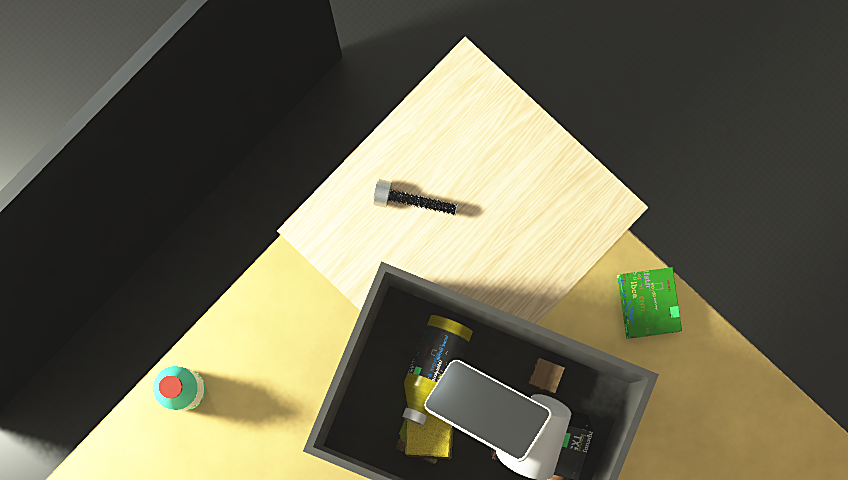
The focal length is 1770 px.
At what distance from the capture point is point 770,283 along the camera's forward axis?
132.58 inches

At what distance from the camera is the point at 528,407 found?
224.3cm

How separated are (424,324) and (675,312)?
0.347 metres

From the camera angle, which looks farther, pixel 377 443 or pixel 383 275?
pixel 377 443

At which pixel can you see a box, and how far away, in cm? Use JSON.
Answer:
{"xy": [649, 303], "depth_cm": 244.6}

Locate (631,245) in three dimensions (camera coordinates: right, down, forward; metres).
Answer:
(0.291, 0.008, 2.485)

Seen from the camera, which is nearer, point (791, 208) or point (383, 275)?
point (383, 275)

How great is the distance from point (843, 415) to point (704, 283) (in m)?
0.358

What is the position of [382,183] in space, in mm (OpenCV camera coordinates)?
(-58, -78, 2460)

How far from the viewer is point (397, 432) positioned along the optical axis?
2.454m

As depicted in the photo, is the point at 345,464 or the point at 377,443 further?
the point at 377,443

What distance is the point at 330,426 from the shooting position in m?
2.440

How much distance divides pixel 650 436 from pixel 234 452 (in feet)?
1.890

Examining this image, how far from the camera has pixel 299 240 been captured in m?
2.486

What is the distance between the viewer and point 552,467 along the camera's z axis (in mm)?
2273

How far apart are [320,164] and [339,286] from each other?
37.12 inches

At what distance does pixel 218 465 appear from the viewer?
2454 millimetres

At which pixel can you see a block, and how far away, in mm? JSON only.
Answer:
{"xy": [546, 375], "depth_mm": 2425}

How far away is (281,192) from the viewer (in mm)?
3390
